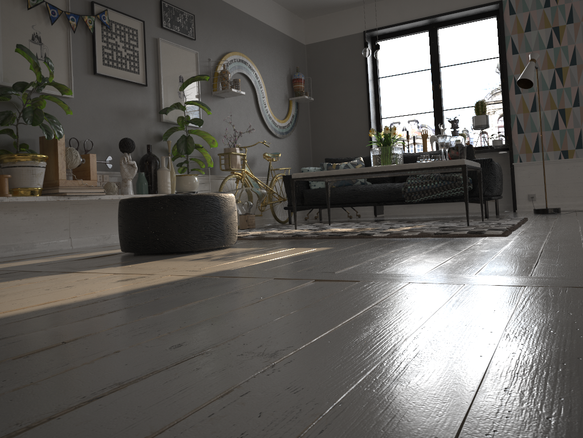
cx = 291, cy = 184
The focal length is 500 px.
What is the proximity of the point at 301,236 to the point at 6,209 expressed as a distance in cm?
202

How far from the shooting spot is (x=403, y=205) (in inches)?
281

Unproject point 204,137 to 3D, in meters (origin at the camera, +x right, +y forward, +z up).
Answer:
(-0.85, 4.92, 0.46)

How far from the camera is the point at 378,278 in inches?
63.6

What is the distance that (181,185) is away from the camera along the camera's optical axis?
15.3 ft

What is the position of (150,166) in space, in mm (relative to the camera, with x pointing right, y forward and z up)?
(-1233, 4406, 155)

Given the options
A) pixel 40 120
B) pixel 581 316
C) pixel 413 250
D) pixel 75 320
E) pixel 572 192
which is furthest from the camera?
pixel 572 192

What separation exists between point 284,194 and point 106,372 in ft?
19.6

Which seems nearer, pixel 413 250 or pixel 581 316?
pixel 581 316

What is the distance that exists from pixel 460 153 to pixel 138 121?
111 inches

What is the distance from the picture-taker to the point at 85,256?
3021 millimetres

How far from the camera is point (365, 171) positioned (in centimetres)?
401

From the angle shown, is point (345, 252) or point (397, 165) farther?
point (397, 165)

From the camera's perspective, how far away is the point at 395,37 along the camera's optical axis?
7152 millimetres

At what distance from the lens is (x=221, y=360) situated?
33.5 inches

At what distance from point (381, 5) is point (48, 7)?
4644 mm

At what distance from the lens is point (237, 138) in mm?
5601

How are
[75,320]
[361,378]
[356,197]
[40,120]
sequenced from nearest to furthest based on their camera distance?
1. [361,378]
2. [75,320]
3. [40,120]
4. [356,197]

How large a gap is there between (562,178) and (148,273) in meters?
5.44

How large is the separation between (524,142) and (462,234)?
146 inches

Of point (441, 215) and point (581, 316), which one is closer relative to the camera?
point (581, 316)

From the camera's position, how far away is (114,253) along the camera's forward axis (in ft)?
10.3

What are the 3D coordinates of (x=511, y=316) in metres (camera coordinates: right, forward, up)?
(0.45, 1.04, -0.27)
